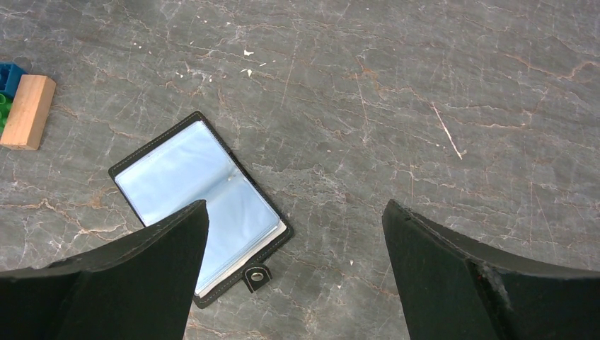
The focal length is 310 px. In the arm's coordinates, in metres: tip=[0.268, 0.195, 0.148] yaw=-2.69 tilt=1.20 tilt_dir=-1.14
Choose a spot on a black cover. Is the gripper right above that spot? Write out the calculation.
Black cover: at (197, 117)
Going straight down, the gripper lands at: (288, 235)
Gap right in the picture ≈ -0.094 m
Gap up in the picture ≈ 0.116 m
Picture right, in the arm's axes = (cos(yaw), sin(yaw)) = (cos(-2.69), sin(-2.69)) = (-0.900, -0.436)
Picture up, in the arm's axes = (-sin(yaw), cos(yaw)) = (0.436, -0.900)
Move = gap right × picture right + gap up × picture up = -0.094 × (-0.900, -0.436) + 0.116 × (0.436, -0.900) = (0.135, -0.063) m
New position = tip + move = (0.268, 0.195) + (0.135, -0.063) = (0.403, 0.132) m
Distance to move = √(0.135² + (-0.063)²) = 0.149 m
Lined up (within 0.02 m)? 0.149 ≥ 0.02, so no
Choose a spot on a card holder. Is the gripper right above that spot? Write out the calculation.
Card holder: at (184, 169)
Going straight down, the gripper lands at: (288, 235)
Gap right in the picture ≈ -0.100 m
Gap up in the picture ≈ 0.061 m
Picture right, in the arm's axes = (cos(yaw), sin(yaw)) = (cos(-2.69), sin(-2.69)) = (-0.900, -0.436)
Picture up, in the arm's axes = (-sin(yaw), cos(yaw)) = (0.436, -0.900)
Move = gap right × picture right + gap up × picture up = -0.100 × (-0.900, -0.436) + 0.061 × (0.436, -0.900) = (0.117, -0.011) m
New position = tip + move = (0.268, 0.195) + (0.117, -0.011) = (0.385, 0.184) m
Distance to move = √(0.117² + (-0.011)²) = 0.118 m
Lined up (within 0.02 m)? 0.118 ≥ 0.02, so no
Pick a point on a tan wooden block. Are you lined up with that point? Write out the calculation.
Tan wooden block: at (25, 122)
Going straight down, the gripper lands at: (288, 235)
Gap right in the picture ≈ -0.251 m
Gap up in the picture ≈ 0.104 m
Picture right, in the arm's axes = (cos(yaw), sin(yaw)) = (cos(-2.69), sin(-2.69)) = (-0.900, -0.436)
Picture up, in the arm's axes = (-sin(yaw), cos(yaw)) = (0.436, -0.900)
Move = gap right × picture right + gap up × picture up = -0.251 × (-0.900, -0.436) + 0.104 × (0.436, -0.900) = (0.271, 0.016) m
New position = tip + move = (0.268, 0.195) + (0.271, 0.016) = (0.539, 0.211) m
Distance to move = √(0.271² + 0.016²) = 0.271 m
Lined up (within 0.02 m)? 0.271 ≥ 0.02, so no
